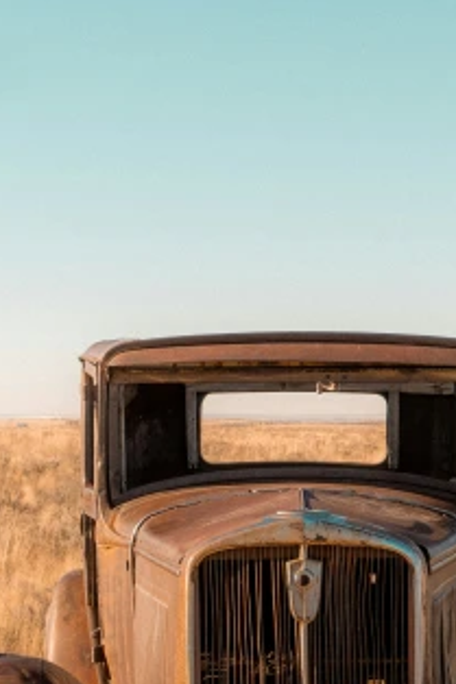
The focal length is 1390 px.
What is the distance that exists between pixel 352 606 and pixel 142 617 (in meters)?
1.08

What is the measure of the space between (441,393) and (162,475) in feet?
4.85

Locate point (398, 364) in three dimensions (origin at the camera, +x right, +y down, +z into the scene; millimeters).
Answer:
(718, 100, 5844)

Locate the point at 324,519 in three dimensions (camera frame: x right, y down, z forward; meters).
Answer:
(0.32, 0.60, 4.63)

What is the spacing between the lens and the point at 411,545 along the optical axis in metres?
4.65

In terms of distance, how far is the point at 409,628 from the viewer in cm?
466

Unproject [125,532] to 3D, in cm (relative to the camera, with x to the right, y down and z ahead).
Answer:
(-42, 79, 575)

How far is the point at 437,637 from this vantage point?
4940mm

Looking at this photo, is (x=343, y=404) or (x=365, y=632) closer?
(x=365, y=632)

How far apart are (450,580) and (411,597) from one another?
0.48m

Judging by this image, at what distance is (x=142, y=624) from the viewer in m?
5.42

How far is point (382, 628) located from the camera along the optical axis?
4.68m

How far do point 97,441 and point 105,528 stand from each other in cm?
44

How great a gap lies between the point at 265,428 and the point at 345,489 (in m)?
56.9

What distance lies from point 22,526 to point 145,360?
39.9 feet

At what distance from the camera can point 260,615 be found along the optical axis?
4673mm

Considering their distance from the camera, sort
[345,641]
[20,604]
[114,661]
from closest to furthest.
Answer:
[345,641] → [114,661] → [20,604]

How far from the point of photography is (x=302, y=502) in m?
5.03

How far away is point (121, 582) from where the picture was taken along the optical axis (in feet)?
18.9

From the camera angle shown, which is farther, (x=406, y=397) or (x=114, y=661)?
(x=406, y=397)

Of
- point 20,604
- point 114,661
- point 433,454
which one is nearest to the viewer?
point 114,661

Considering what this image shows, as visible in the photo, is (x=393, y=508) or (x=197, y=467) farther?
(x=197, y=467)

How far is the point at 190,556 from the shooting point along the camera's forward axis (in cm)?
471
